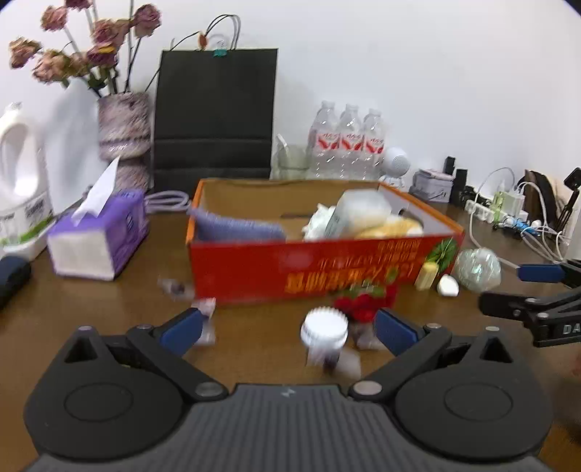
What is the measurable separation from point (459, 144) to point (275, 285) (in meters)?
0.817

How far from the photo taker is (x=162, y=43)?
0.471 metres

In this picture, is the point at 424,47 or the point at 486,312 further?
the point at 424,47

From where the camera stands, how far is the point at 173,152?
500 millimetres

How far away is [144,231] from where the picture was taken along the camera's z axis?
362 millimetres

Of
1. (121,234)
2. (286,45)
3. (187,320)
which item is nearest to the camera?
(187,320)

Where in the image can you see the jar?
(324, 336)

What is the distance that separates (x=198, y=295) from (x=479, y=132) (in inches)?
38.30

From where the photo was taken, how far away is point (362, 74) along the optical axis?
593 millimetres

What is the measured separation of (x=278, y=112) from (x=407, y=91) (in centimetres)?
37.5

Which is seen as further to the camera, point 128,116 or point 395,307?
point 128,116

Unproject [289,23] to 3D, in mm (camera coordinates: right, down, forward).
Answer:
(-2, -540, 505)

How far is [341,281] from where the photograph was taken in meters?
0.276

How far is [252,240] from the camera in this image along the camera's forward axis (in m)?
0.235

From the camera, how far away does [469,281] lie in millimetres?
292

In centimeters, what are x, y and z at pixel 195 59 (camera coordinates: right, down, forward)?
(-19.3, -37.8, 43.9)

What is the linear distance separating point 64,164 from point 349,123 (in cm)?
79.5

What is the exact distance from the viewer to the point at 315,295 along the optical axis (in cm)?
27.7

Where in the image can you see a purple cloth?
(236, 229)
